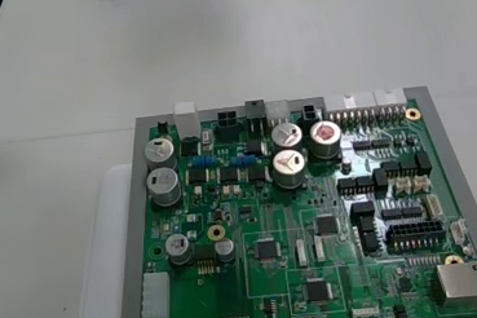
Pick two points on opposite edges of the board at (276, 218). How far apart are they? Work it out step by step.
Physical size ~ 17.3 cm
Edges: (143, 230), (456, 204)
Size in pixels = sqrt((456 - 143)**2 + (230 - 204)**2) = 314 px
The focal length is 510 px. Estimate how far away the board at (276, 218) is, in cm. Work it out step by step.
Depth = focal length * physical size / size in pixels = 510 * 17.3 / 314 = 28.1 cm
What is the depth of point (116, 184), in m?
0.356
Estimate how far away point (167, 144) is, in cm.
30.8
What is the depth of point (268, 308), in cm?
25.1
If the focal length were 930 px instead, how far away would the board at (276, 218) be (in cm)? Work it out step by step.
Depth = focal length * physical size / size in pixels = 930 * 17.3 / 314 = 51.2 cm
